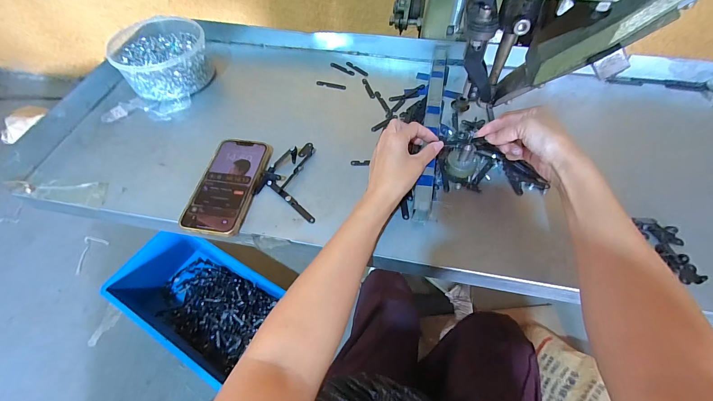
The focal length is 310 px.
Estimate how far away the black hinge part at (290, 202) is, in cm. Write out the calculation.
Edges: (268, 180), (314, 222)
True size across the view ≈ 8.0 cm
Size in pixels = √((314 − 268)² + (222 − 180)²) = 62 px
Distance = focal length × true size ÷ size in pixels = 310 × 8.0 ÷ 62 = 40.0 cm
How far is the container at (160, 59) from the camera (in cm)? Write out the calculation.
Edges: (106, 58), (210, 59)
True size across the view ≈ 18.2 cm
Size in pixels = √((210 − 106)² + (59 − 58)²) = 104 px
Distance = focal length × true size ÷ size in pixels = 310 × 18.2 ÷ 104 = 54.2 cm
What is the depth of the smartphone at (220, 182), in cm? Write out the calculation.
Edges: (250, 140), (206, 233)
True size across the view ≈ 13.6 cm
Size in pixels = √((250 − 206)² + (233 − 140)²) = 103 px
Distance = focal length × true size ÷ size in pixels = 310 × 13.6 ÷ 103 = 40.9 cm
